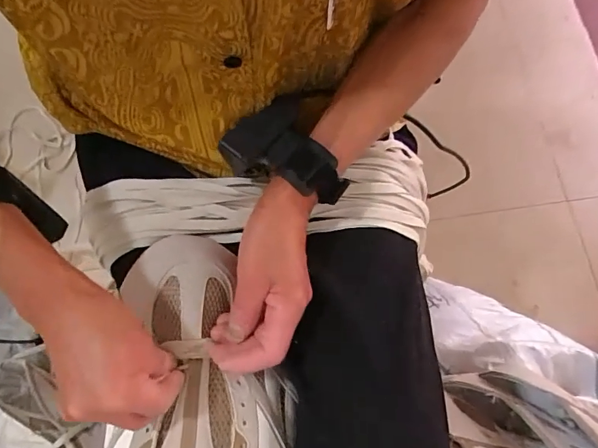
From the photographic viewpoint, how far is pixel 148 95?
1.031 ft

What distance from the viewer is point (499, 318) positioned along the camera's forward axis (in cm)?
62.4

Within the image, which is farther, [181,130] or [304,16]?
[181,130]

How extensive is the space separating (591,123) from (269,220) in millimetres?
726

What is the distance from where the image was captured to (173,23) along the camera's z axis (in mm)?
273

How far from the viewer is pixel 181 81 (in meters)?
0.315

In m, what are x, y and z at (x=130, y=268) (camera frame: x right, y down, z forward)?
(-0.138, 0.036, 0.344)

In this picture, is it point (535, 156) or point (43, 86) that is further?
point (535, 156)

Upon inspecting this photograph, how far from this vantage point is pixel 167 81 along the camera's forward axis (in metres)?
0.313

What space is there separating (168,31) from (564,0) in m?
0.844

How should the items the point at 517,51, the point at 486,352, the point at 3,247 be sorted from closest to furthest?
the point at 3,247 → the point at 486,352 → the point at 517,51

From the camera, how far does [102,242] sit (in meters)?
0.359

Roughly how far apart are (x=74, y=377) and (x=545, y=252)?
0.735 m

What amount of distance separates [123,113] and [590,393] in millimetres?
630

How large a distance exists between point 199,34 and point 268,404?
0.258 meters

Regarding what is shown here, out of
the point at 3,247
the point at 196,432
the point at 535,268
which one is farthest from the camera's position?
the point at 535,268

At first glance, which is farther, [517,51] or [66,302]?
[517,51]

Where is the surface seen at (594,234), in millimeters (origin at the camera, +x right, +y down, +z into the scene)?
(478, 18, 741)

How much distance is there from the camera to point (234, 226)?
35.9 cm

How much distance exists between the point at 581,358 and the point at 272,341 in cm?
47.1

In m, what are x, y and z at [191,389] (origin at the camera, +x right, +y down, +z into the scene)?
(-0.077, 0.118, 0.301)

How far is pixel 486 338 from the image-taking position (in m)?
0.588

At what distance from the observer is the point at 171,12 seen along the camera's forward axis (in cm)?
26.8
